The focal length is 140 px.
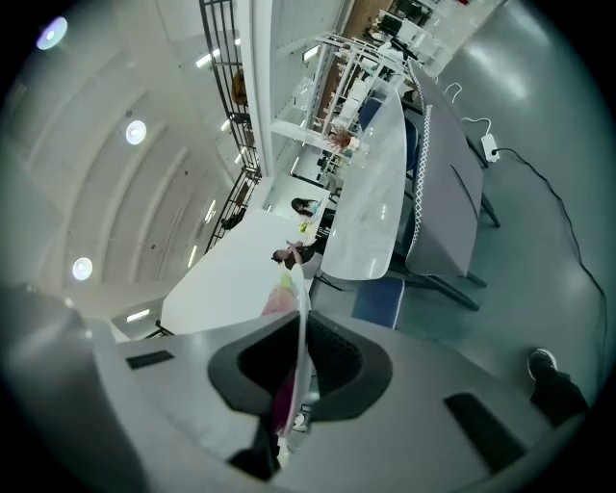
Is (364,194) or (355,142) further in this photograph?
(355,142)

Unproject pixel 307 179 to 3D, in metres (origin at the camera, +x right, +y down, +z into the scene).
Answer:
(0.053, -3.148, 6.770)

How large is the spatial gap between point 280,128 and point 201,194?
5.65 m

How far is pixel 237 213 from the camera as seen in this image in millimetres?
5132

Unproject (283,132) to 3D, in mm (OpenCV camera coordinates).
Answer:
(-541, -2635, 2928)

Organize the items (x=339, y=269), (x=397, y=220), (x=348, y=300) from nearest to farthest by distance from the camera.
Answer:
(x=397, y=220) → (x=339, y=269) → (x=348, y=300)

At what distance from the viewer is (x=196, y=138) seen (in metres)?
3.77

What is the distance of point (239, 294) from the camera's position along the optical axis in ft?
10.70

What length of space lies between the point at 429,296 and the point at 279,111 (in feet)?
17.10

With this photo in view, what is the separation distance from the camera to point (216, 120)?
4369 mm

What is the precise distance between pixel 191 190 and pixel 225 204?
95.62 inches

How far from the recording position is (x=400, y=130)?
43.5 centimetres

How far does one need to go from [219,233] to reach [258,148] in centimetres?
327.4

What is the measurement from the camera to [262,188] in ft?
16.52

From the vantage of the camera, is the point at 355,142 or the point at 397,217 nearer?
the point at 397,217

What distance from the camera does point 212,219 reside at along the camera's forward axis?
7054 millimetres

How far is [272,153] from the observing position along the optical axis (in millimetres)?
3888

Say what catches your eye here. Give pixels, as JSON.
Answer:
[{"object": "plate", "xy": [303, 311]}, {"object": "eggplant", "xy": [283, 400]}]
